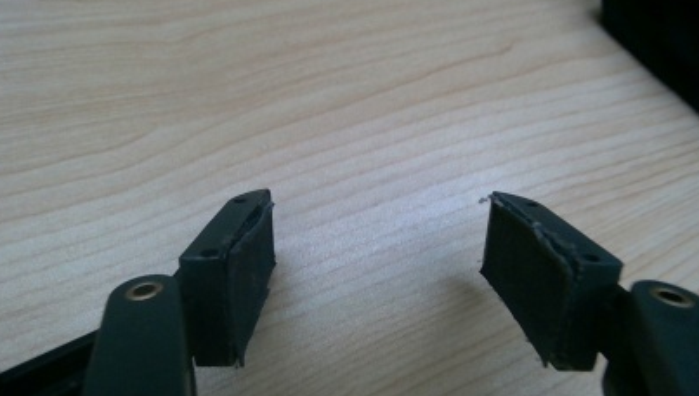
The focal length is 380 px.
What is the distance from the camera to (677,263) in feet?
0.393

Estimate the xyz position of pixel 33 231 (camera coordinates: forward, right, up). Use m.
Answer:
(0.108, -0.093, -0.010)

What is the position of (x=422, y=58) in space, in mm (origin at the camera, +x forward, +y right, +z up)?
(164, 32, 61)

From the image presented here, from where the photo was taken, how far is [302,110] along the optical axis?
142mm

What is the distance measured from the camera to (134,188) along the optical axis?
0.389 feet

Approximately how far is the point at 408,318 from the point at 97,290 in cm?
8.5

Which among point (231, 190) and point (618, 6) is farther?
point (618, 6)

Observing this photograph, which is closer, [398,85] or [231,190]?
[231,190]

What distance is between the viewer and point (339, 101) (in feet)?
0.478

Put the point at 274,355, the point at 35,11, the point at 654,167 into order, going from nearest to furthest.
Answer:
the point at 274,355, the point at 654,167, the point at 35,11

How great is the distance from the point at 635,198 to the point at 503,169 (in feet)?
0.152

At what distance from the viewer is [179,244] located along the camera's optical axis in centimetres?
11.0

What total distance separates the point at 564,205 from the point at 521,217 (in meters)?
0.059

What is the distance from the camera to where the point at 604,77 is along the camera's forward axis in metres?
0.166

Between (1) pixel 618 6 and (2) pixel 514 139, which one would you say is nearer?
(2) pixel 514 139

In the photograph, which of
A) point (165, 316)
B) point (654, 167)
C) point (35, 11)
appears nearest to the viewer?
point (165, 316)

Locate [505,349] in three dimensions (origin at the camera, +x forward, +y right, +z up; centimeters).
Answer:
(10.2, 4.2, -4.1)

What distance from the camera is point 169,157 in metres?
0.126

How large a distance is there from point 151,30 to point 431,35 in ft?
0.405

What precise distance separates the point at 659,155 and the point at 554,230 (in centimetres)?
10.6

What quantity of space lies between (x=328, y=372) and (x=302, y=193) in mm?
54

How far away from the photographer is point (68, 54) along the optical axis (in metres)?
0.148

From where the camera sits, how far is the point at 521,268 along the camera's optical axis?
0.081m
